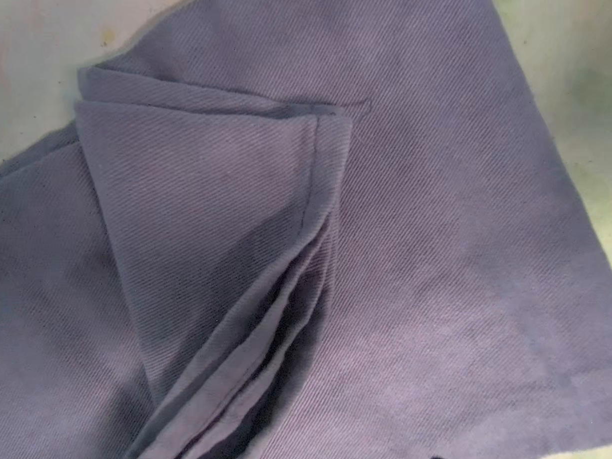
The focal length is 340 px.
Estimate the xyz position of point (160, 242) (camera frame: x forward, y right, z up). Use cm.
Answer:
(15.0, -6.7, -0.6)

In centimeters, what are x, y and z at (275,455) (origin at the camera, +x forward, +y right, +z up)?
(15.4, -1.5, -10.4)

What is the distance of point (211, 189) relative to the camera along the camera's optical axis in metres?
0.15

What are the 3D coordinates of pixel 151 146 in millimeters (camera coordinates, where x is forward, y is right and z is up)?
(152, -69, 33)

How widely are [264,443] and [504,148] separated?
0.17 meters

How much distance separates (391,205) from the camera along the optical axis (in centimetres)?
16.0

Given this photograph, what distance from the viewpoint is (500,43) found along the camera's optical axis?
16.8 centimetres

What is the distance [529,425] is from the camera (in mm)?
166

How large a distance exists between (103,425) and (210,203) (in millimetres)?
114

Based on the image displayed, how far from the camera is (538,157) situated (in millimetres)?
170

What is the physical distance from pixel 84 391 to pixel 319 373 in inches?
4.50

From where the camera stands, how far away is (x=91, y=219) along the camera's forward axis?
0.15m

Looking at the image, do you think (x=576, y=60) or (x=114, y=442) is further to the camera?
(x=576, y=60)

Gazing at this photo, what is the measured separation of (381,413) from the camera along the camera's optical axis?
0.16 meters

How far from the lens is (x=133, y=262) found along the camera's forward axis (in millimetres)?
149

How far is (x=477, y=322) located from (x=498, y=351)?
18mm

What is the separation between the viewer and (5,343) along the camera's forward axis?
14.7cm

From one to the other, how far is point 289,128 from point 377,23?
0.189ft

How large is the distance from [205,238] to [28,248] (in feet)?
0.27
